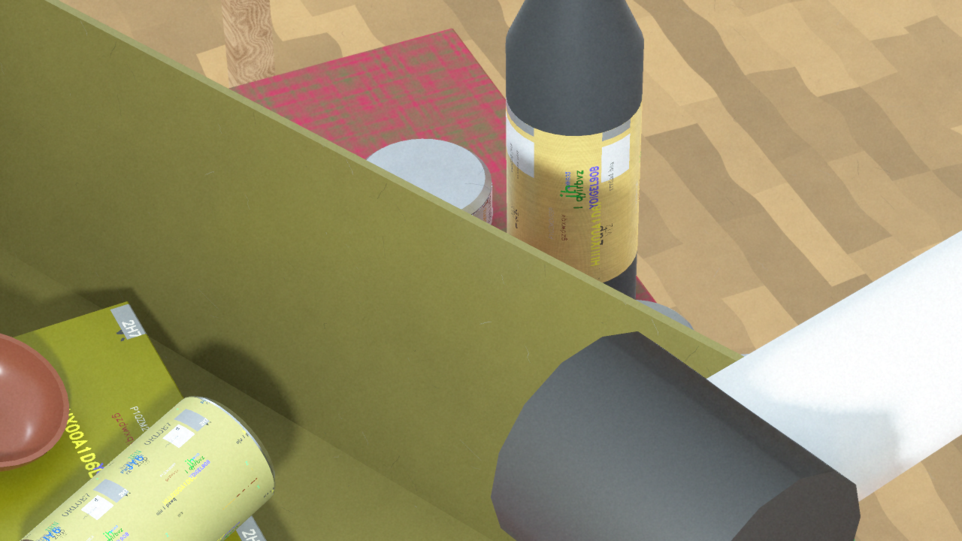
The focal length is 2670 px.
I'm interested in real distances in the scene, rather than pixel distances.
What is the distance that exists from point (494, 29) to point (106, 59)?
157.3 cm

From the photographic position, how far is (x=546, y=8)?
4.682 feet

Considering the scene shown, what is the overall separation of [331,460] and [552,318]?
235mm

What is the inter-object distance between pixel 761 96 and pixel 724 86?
0.141ft

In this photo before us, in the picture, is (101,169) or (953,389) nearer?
(953,389)

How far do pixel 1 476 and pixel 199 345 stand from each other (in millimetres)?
177

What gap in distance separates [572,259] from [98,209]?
10.68 inches

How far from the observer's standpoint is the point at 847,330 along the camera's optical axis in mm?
812

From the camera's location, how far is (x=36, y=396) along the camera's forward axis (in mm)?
1415

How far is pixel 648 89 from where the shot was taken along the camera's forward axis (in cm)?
289.5

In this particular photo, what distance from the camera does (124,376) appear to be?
1.441 metres

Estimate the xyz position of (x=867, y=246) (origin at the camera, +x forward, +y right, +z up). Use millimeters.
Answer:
(2693, 390, 25)

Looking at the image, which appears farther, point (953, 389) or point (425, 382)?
point (425, 382)

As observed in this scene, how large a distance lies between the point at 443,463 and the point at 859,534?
1043mm

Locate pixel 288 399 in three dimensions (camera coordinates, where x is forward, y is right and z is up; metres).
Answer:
(1.492, -0.107, -0.072)

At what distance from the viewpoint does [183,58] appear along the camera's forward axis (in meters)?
2.948

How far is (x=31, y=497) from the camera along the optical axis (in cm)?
137.3

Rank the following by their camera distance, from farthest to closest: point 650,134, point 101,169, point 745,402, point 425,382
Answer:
point 650,134 > point 101,169 > point 425,382 > point 745,402

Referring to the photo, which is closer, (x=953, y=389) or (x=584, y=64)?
(x=953, y=389)

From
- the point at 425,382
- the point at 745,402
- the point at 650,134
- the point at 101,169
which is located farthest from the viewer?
the point at 650,134

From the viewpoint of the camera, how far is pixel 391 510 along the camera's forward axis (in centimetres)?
144.9

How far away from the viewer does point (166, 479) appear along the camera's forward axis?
1284 millimetres

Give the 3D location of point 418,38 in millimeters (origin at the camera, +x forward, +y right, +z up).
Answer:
(1781, -41, 155)
